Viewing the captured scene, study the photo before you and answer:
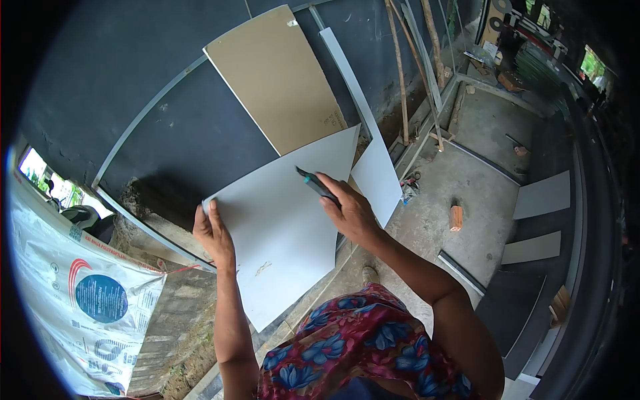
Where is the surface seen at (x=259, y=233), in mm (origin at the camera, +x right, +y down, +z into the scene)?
(-170, 82, 501)

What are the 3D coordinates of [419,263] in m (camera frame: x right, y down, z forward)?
(0.174, 0.116, 0.347)

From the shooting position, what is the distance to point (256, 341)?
0.96m

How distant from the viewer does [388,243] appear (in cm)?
34.2

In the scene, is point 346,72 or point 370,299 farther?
point 346,72

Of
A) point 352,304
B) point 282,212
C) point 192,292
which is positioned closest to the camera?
point 352,304

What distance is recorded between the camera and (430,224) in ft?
4.29

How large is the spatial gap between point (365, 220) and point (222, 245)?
0.796 ft

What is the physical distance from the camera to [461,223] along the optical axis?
3.937ft

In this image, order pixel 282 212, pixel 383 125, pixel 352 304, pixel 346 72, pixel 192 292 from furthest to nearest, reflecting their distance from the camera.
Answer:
1. pixel 383 125
2. pixel 192 292
3. pixel 346 72
4. pixel 282 212
5. pixel 352 304

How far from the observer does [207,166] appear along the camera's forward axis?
0.67 meters

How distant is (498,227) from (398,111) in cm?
147.5

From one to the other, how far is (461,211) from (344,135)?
113.2 cm

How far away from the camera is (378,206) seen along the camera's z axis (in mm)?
1207

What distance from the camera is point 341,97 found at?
1.20m

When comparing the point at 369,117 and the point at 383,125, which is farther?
the point at 383,125

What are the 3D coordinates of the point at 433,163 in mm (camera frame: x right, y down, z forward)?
(855, -301, 1469)

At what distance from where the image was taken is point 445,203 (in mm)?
1345

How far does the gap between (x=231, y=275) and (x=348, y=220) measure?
22.5 cm

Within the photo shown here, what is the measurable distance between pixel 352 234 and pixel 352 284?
3.310ft

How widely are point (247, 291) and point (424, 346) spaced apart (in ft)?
1.87

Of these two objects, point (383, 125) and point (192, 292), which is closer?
point (192, 292)

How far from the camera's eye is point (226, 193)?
0.34 metres
